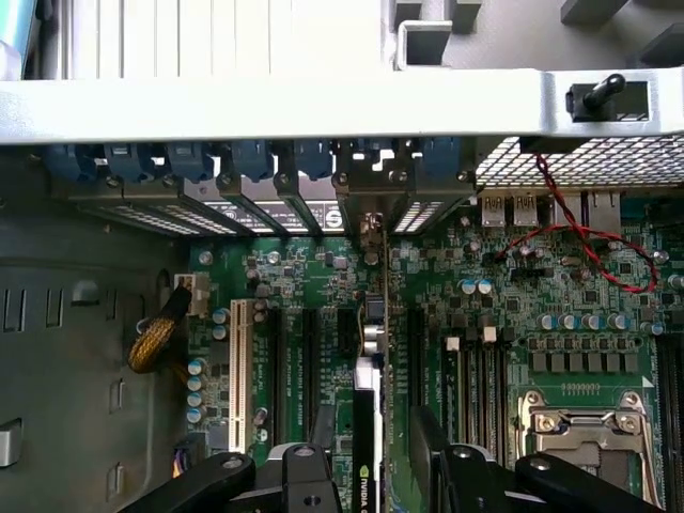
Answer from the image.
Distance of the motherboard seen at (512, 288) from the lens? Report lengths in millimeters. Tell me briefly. Maybe 248 mm.
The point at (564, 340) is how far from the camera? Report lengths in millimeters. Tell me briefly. About 244 mm from the camera.
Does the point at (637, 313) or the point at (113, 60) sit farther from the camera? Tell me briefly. The point at (113, 60) sits farther back.
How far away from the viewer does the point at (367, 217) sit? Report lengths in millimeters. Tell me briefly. About 191 mm from the camera.
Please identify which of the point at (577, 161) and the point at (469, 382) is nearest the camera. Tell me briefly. Looks like the point at (577, 161).
